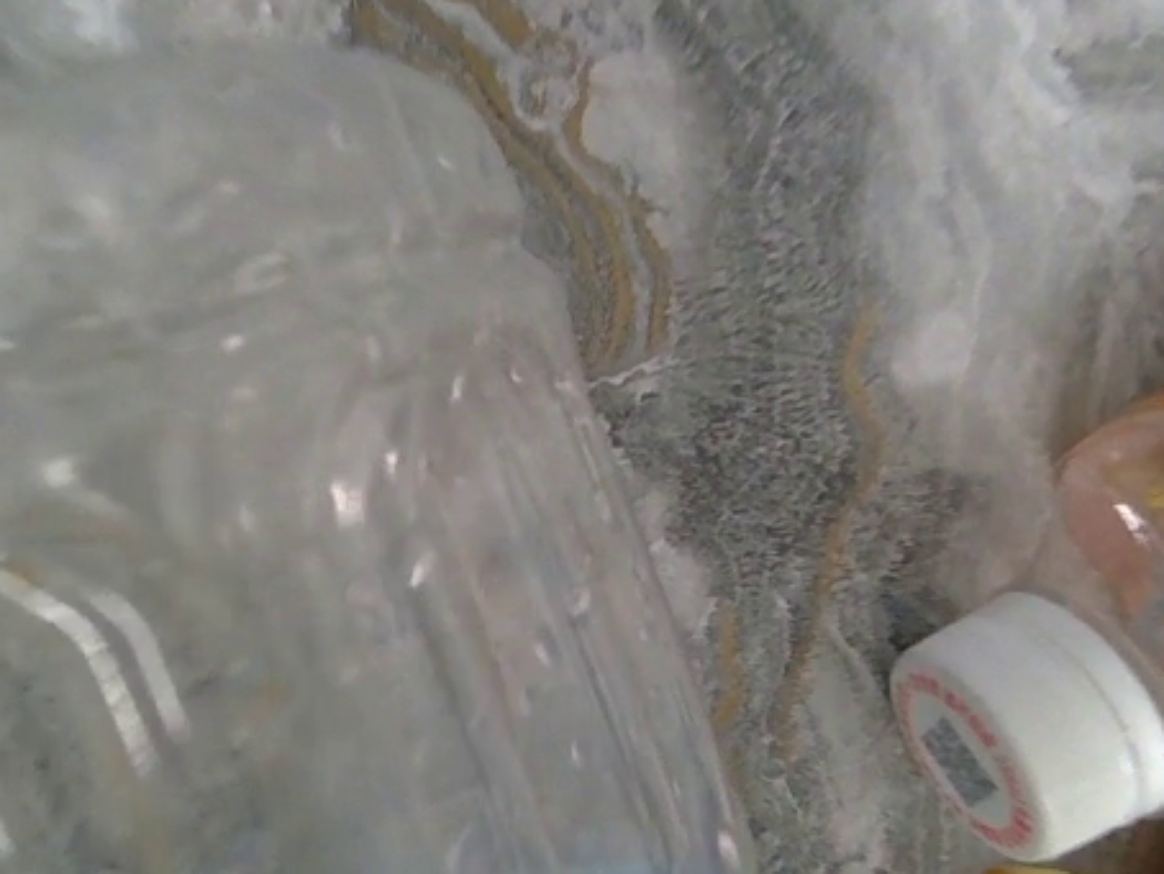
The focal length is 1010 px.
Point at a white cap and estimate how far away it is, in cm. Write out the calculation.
Pixel: (1026, 716)
Endpoints: (970, 616), (1099, 837)
Size in pixels = sqrt((1099 - 970)^2 + (837 - 616)^2) = 256 px
Real size: about 2.9 cm
Depth = focal length * real size / size in pixels = 1010 * 2.9 / 256 = 11.4 cm
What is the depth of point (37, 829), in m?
0.10
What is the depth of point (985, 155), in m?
0.14
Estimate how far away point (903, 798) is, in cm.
14.1
